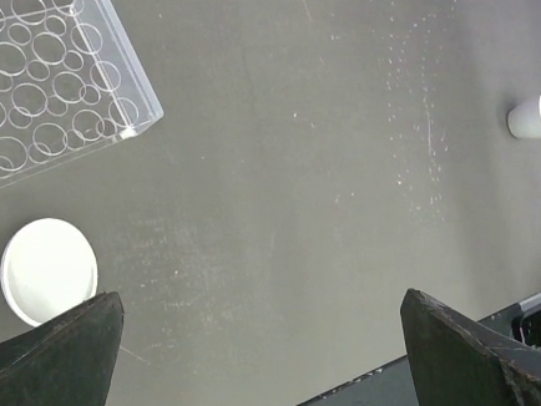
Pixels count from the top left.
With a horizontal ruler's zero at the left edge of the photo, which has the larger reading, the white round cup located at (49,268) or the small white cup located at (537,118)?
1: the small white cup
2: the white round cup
1
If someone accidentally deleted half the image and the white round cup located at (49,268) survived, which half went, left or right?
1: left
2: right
2
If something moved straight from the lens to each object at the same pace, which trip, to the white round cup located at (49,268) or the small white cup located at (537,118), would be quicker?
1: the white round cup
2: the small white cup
1
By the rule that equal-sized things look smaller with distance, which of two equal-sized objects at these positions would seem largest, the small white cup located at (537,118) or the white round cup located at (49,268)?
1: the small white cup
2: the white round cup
2
